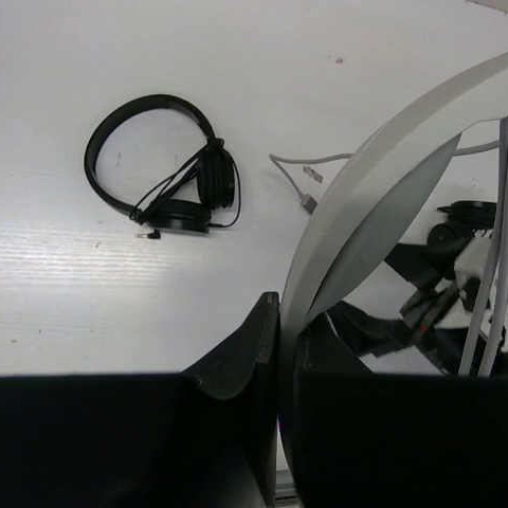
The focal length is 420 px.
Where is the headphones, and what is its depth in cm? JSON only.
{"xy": [212, 168], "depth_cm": 45.1}
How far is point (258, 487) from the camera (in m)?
0.078
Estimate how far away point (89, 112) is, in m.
0.474
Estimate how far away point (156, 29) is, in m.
0.501
